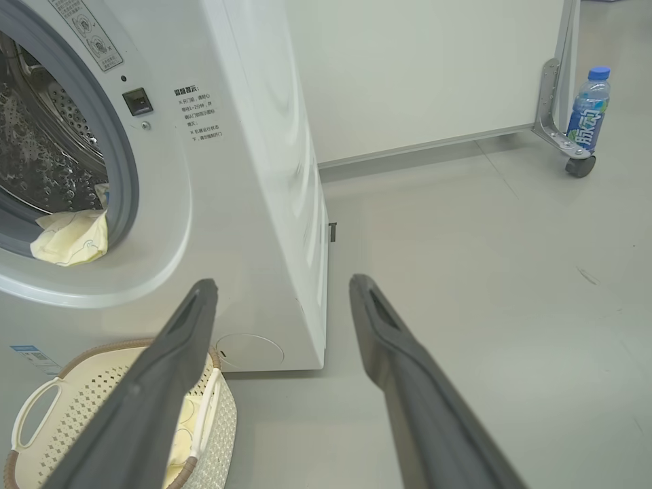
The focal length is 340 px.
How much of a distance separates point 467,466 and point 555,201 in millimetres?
868

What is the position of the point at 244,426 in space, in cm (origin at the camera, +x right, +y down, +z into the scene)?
(-12.5, 27.8, 50.5)

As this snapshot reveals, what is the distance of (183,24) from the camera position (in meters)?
0.23

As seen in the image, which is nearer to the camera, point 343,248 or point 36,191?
point 36,191

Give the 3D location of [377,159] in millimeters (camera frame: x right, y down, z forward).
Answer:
(155, -262, 1071)

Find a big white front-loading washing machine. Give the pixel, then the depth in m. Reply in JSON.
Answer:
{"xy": [258, 204], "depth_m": 0.332}

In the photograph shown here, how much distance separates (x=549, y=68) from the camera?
84.0 centimetres

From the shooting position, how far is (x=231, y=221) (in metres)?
0.35

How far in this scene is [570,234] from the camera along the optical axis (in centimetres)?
69.7

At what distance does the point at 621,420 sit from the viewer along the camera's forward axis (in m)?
0.44

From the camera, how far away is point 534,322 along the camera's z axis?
1.861ft

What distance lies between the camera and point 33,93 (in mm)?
490

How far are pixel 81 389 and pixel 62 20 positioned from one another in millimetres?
510

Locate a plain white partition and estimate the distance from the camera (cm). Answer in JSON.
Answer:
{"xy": [428, 68], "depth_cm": 82.3}

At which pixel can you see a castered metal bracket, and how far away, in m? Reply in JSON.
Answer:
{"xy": [550, 102], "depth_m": 0.883}

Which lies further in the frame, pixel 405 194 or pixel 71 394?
pixel 405 194

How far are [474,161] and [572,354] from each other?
0.60 m

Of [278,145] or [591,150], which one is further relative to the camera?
[591,150]

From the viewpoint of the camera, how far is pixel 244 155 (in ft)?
0.98

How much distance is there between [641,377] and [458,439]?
0.58 m
